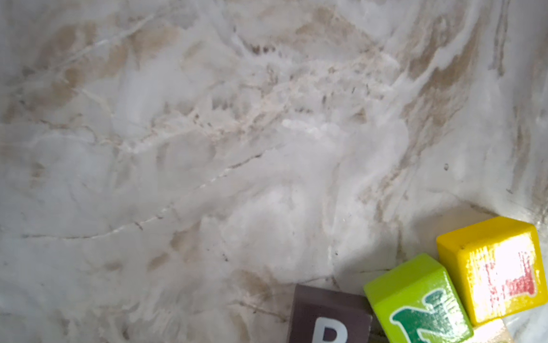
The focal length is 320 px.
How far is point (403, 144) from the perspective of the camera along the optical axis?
123 millimetres

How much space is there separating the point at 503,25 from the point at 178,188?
13.7cm

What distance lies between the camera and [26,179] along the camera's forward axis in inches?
5.32

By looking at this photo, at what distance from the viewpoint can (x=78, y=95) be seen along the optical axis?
132 mm

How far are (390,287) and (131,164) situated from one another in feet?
0.36

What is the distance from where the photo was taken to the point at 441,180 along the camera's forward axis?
0.12m

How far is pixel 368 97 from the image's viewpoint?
12.4cm

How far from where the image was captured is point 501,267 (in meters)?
0.10

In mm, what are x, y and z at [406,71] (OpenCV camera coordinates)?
(51, -35, 122)

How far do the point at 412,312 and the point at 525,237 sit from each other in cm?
4.6

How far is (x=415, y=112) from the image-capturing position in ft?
0.40

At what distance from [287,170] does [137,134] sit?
0.06 m

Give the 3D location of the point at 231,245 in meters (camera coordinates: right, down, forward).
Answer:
(-0.017, 0.028, 0.130)

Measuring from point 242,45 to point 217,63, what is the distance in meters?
0.01

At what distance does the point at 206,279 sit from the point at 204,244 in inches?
0.54

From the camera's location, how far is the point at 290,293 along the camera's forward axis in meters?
0.13

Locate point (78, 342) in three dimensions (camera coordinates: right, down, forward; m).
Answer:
(-0.081, 0.068, 0.137)

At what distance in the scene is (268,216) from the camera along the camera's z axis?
128mm
